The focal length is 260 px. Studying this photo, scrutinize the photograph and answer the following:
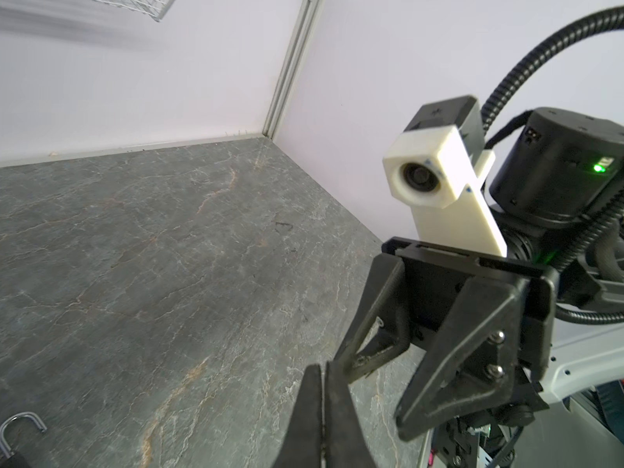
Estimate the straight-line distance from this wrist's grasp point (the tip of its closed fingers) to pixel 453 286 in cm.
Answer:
10.0

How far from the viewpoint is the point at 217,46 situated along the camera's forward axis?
0.572 metres

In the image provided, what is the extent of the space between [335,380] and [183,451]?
11.77 inches

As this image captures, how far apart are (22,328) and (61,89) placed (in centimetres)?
34.8

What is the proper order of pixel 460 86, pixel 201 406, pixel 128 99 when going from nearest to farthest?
pixel 201 406
pixel 128 99
pixel 460 86

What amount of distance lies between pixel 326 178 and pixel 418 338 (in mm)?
637

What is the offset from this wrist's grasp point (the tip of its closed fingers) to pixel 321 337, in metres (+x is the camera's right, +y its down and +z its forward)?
(0.014, 0.111, 0.344)

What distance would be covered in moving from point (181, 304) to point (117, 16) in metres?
0.439

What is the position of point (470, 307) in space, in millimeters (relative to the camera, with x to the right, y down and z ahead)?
(77, 33, 125)

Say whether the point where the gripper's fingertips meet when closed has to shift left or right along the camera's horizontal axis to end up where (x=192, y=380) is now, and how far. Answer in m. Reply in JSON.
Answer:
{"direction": "left", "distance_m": 0.146}

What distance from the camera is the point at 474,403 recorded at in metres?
0.129

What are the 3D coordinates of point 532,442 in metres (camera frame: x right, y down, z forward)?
(0.405, 0.356, 0.475)

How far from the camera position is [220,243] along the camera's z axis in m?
0.476

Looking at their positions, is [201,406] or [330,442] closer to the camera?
[330,442]

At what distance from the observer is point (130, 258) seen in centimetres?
39.1

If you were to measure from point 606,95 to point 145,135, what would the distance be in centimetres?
89.7

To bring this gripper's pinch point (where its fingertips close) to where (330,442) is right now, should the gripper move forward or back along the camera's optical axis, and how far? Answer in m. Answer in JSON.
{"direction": "back", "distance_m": 0.032}

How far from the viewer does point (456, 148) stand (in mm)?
114

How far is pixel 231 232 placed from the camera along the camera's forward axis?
0.506m

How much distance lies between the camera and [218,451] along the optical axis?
293 millimetres

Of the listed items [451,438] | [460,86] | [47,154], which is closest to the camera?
[451,438]

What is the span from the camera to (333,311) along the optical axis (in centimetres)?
48.5

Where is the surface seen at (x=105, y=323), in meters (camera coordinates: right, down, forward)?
(-0.250, 0.101, 0.327)

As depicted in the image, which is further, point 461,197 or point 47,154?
point 47,154

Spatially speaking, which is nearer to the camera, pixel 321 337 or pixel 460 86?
pixel 321 337

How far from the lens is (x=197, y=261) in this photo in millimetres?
435

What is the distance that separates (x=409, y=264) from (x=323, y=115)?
2.181 ft
